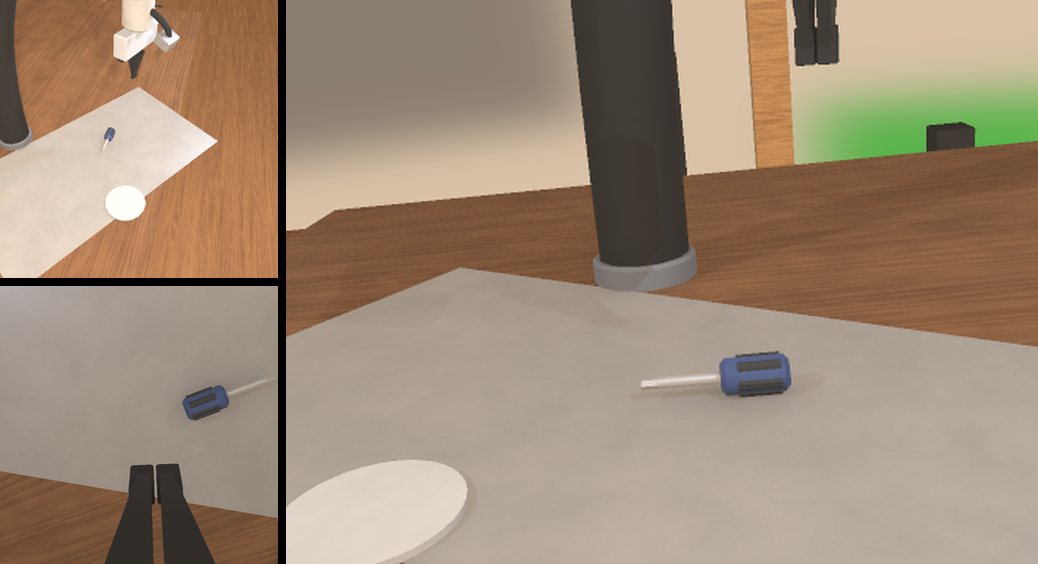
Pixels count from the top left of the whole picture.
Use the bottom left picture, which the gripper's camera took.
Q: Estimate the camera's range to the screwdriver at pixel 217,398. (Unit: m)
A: roughly 0.296 metres
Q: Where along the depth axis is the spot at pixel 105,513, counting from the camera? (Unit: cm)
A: roughly 38.1 centimetres
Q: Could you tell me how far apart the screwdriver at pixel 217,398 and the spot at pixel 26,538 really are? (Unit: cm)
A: roughly 27.9 centimetres
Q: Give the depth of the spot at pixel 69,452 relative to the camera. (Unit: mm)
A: roughly 347 millimetres
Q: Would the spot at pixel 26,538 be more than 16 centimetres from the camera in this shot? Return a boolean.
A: true
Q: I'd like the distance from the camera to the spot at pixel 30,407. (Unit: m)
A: roughly 0.326 metres
